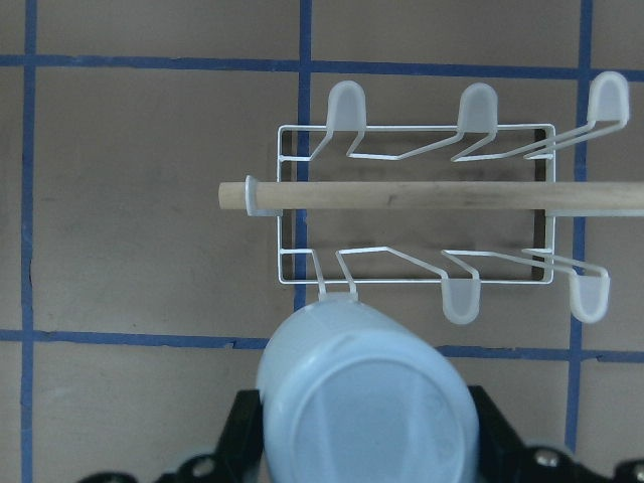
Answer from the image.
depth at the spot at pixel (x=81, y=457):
41.3 centimeters
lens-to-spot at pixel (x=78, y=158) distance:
40.2 centimeters
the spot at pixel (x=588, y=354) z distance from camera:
40.1 centimeters
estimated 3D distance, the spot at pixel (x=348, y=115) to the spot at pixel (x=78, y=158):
27.5 centimeters
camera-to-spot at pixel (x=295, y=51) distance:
39.5 centimeters
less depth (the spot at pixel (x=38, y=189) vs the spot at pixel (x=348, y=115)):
the spot at pixel (x=348, y=115)
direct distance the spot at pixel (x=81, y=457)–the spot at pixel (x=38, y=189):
23.9 centimeters
